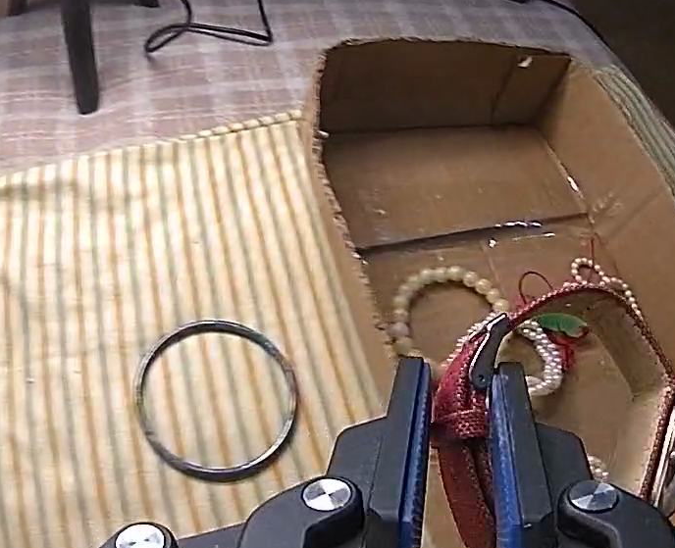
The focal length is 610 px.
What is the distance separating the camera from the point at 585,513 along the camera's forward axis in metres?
0.07

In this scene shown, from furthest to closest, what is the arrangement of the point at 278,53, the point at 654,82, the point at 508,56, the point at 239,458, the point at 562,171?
the point at 654,82
the point at 278,53
the point at 562,171
the point at 508,56
the point at 239,458

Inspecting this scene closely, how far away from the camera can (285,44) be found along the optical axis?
1.275 feet

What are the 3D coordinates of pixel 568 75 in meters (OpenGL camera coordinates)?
(0.139, 0.121, -0.336)

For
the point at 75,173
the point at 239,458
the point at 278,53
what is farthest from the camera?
the point at 278,53

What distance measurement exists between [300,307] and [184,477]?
0.316 ft

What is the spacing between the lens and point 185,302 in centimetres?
27.4

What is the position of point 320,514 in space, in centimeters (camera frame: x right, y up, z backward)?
(-0.3, -3.2, -7.8)

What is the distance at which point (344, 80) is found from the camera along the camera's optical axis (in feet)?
1.01

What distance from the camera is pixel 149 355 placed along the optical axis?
257 mm

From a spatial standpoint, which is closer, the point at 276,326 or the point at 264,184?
the point at 276,326

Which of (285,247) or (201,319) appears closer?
(201,319)

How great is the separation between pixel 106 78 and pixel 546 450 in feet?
1.13

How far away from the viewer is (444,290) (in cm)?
29.6

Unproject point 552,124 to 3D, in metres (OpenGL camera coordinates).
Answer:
(0.135, 0.094, -0.358)

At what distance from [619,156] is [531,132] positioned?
0.07 metres

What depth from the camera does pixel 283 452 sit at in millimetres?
245

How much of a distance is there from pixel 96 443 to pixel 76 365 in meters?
0.04

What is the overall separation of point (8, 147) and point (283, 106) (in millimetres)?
168

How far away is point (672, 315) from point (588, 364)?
0.06 m

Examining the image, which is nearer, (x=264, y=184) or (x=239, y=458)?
(x=239, y=458)

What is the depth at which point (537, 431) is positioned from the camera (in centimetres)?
9.6

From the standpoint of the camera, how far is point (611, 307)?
130 millimetres
